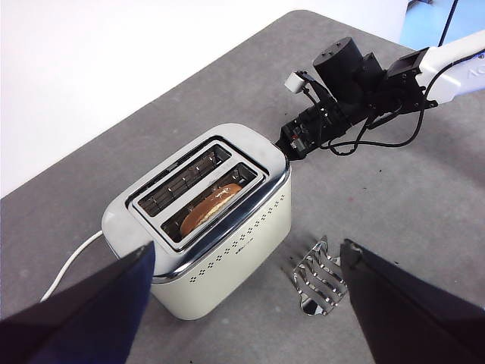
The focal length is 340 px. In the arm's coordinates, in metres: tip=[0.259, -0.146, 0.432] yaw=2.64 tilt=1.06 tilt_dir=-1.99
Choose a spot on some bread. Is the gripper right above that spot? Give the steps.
Bread: pixel (214, 202)
Going straight down, the gripper lands: below the picture
Offset right in the picture ≈ -0.075 m
Offset up in the picture ≈ 0.199 m
Picture right, in the arm's axes = (cos(yaw), sin(yaw)) = (cos(2.64), sin(2.64)) = (-0.877, 0.481)
Picture up, in the arm's axes = (-sin(yaw), cos(yaw)) = (-0.481, -0.877)
Move = offset right · picture right + offset up · picture up = -0.075 · (-0.877, 0.481) + 0.199 · (-0.481, -0.877) = (-0.030, -0.211) m
Goal = tip + move = (0.259, -0.146) + (-0.030, -0.211) = (0.229, -0.357) m
Length of the move = √((-0.030)² + (-0.211)²) = 0.213 m
Lined up (within 0.02 m)? 0.213 ≥ 0.02, so no
